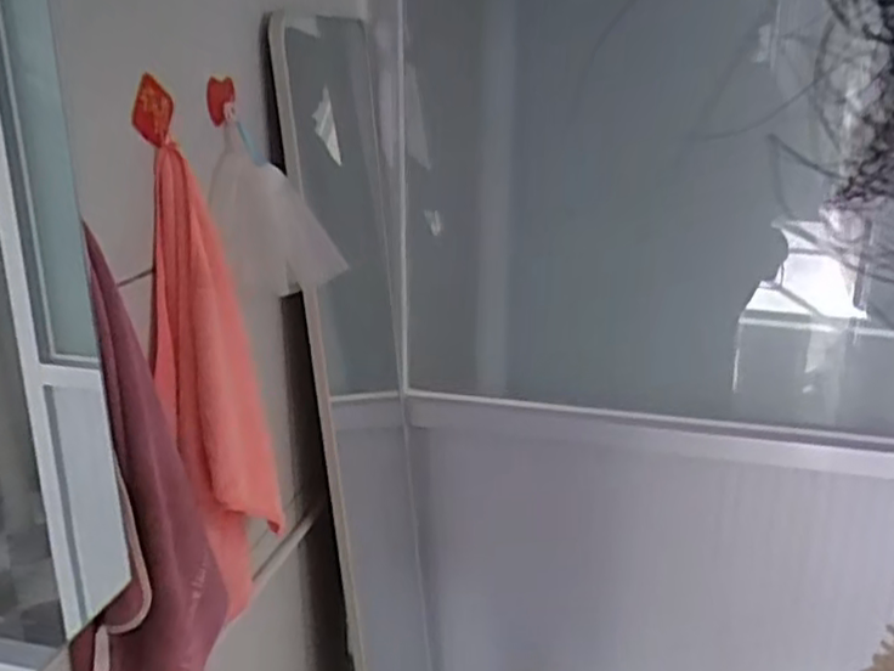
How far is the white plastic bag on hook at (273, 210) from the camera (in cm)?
93.8
